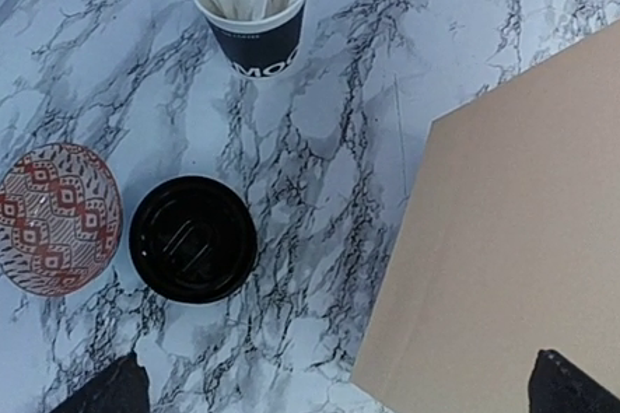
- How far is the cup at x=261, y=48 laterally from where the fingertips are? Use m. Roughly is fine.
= 0.06 to the left
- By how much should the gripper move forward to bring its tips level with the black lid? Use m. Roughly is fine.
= 0.21
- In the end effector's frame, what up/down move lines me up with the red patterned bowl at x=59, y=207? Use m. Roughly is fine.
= 0.11 down
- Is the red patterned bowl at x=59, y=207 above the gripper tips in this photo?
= yes
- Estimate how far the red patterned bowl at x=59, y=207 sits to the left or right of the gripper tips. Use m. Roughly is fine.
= 0.23 to the left
